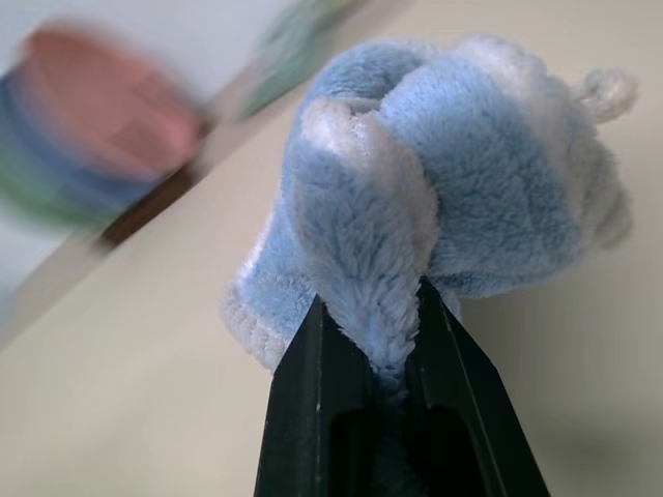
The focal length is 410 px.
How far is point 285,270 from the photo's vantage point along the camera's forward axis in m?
0.100

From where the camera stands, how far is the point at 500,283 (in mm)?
87

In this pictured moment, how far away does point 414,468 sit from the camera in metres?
0.062

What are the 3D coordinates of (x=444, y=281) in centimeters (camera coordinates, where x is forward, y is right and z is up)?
(9.0, 2.6, -0.7)

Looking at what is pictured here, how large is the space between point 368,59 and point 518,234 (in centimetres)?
4.8

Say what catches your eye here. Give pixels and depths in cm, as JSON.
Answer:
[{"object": "towel", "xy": [414, 237], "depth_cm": 6.6}]

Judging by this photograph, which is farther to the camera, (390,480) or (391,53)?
(391,53)

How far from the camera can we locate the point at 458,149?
0.232ft

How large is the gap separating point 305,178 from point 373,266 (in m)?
0.017

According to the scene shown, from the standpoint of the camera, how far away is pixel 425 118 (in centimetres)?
7.1

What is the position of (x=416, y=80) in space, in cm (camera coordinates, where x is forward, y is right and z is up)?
(7.7, 1.7, 3.2)

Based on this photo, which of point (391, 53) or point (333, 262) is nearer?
point (333, 262)

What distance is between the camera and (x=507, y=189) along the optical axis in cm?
7.2

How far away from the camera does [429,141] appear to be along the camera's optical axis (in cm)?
7.1

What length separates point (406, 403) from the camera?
0.063m

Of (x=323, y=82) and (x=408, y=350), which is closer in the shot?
(x=408, y=350)

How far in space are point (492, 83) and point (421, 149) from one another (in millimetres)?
16

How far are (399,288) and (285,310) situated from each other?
0.046 meters
